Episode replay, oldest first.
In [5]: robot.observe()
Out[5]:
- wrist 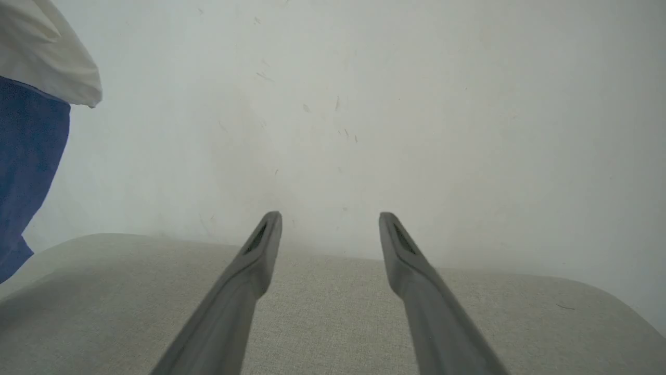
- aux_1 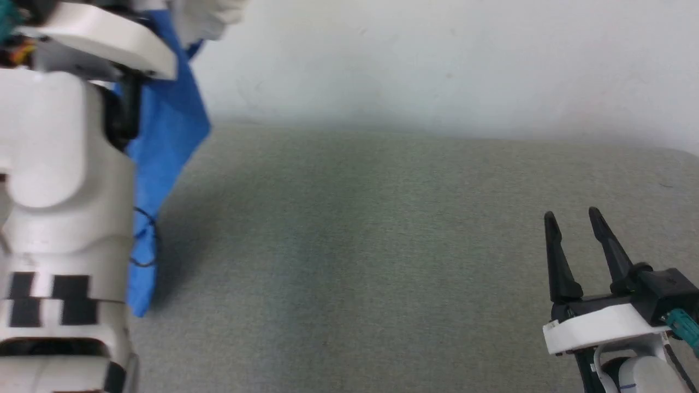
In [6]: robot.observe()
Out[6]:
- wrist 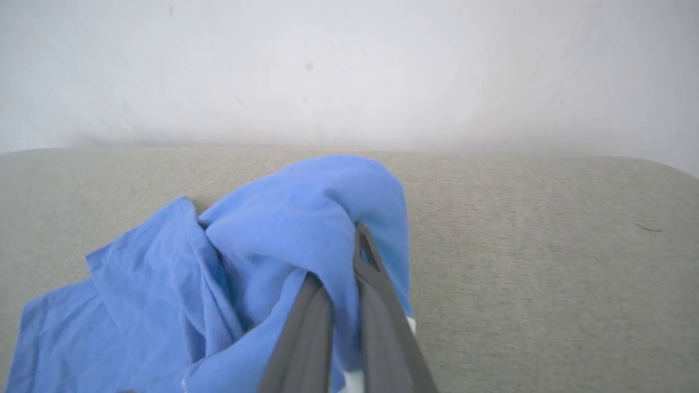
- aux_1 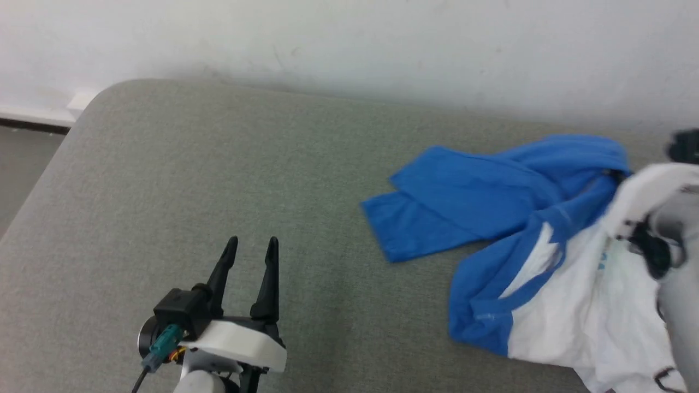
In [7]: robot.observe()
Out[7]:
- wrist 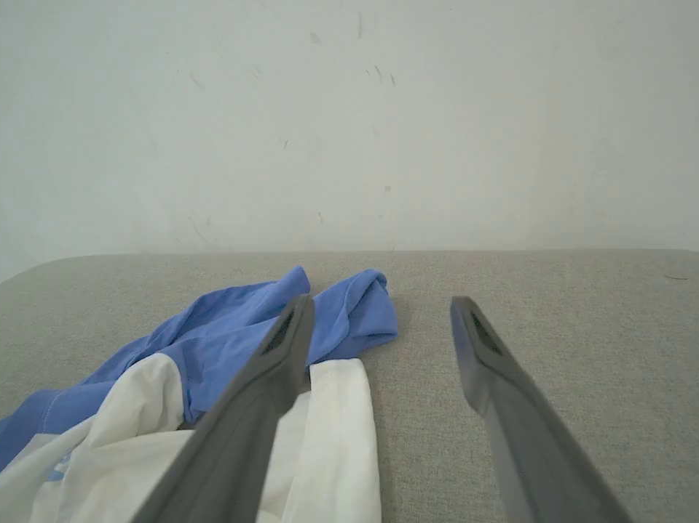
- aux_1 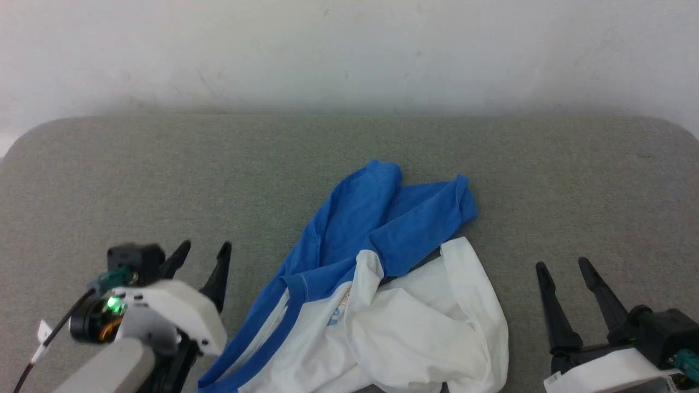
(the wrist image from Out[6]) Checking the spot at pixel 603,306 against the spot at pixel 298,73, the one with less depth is the spot at pixel 603,306.
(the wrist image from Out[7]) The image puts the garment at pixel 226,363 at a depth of 27cm.
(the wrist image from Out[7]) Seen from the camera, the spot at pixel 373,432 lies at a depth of 22cm.
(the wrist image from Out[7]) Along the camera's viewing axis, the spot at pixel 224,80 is 55cm out.
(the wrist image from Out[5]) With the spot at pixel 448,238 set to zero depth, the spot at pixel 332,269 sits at -10cm.
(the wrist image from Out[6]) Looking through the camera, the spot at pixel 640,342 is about 18cm away.
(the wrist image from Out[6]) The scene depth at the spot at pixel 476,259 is 23cm.
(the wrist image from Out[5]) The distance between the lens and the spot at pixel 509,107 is 43cm.
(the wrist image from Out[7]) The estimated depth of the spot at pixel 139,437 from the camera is 24cm.
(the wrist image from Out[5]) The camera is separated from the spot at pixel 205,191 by 63cm.
